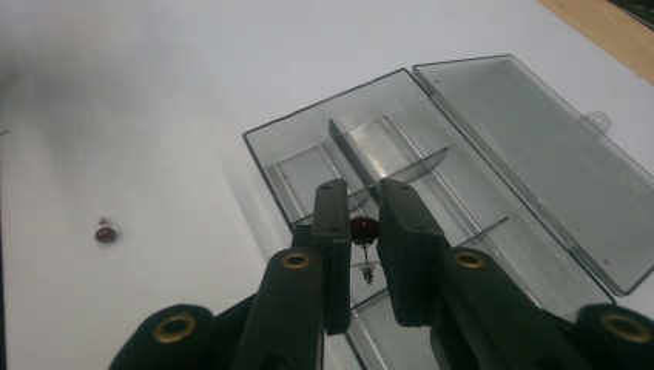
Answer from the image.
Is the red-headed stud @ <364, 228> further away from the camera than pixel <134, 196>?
Nope.

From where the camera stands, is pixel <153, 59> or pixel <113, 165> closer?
Pixel <113, 165>.

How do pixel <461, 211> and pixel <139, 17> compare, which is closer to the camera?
Pixel <461, 211>.

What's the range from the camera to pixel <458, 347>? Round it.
About 6 cm.

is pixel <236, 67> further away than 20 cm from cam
Yep.

